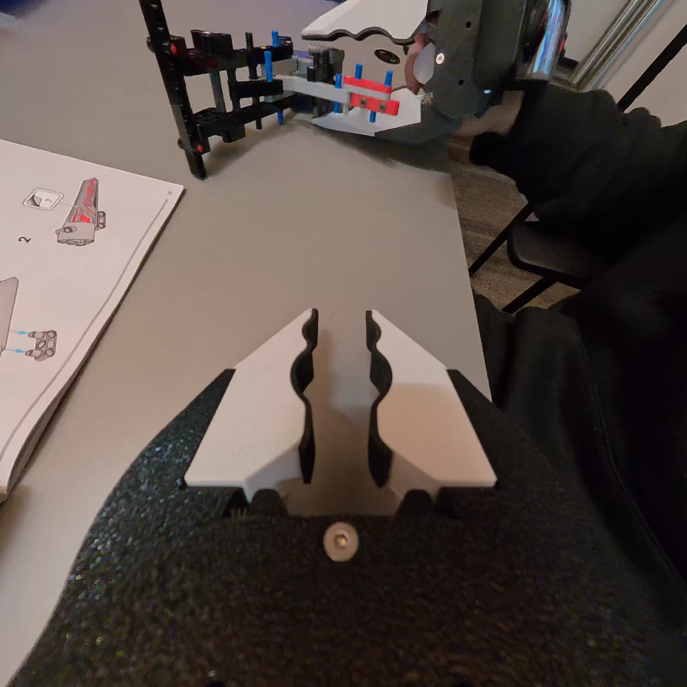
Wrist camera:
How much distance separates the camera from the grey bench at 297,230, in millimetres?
215 millimetres
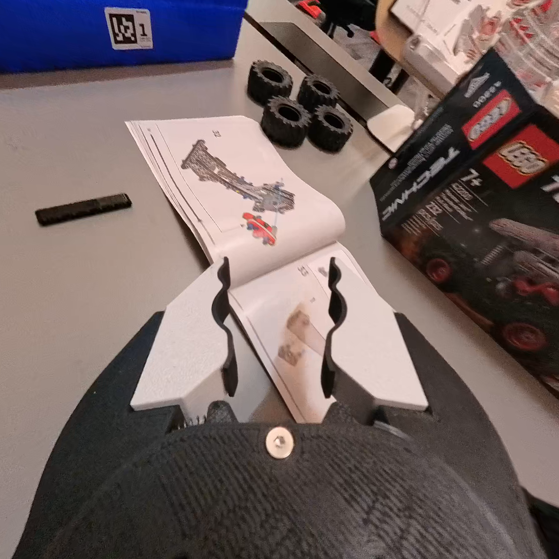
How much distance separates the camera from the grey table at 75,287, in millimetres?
147 millimetres
